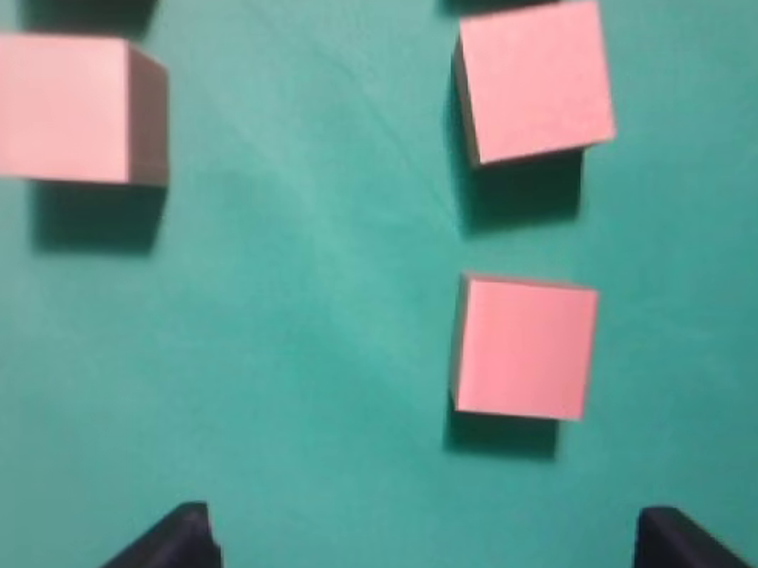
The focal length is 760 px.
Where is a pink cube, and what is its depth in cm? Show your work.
Location: (77, 105)
Endpoints: (77, 37), (77, 179)
Apparent span = 179 − 37 = 142 px
Physical span ≈ 2.9 cm
Depth = focal length × physical span ÷ apparent span = 760 × 2.9 ÷ 142 = 15.5 cm
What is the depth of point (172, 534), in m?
0.10
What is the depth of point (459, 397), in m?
0.18
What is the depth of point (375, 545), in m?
0.21
